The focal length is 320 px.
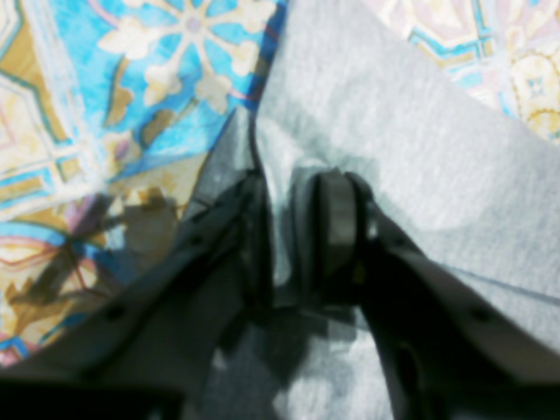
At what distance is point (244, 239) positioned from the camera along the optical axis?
3.57 inches

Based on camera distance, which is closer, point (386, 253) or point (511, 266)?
point (386, 253)

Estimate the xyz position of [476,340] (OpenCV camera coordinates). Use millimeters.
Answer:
(35, 23, 53)

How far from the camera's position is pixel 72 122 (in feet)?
0.368

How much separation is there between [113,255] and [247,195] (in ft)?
0.175

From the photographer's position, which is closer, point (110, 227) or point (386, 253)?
point (386, 253)

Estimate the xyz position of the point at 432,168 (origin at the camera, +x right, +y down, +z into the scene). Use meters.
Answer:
(0.060, -0.017, 0.121)

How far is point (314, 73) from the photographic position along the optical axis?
113 mm

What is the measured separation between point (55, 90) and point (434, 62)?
0.143 metres

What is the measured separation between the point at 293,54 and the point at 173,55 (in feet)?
0.141

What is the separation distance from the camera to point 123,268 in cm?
11.5

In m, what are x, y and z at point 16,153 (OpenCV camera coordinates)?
(-0.086, -0.019, 0.110)

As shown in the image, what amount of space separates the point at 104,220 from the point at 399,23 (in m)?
0.139

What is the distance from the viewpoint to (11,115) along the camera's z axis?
0.359 ft

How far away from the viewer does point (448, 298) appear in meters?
0.063

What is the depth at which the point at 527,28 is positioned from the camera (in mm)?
143

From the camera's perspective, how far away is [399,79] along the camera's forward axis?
119 mm

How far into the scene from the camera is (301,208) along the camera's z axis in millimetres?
106

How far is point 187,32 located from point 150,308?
9.9 centimetres

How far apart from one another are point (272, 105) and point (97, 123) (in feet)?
0.198
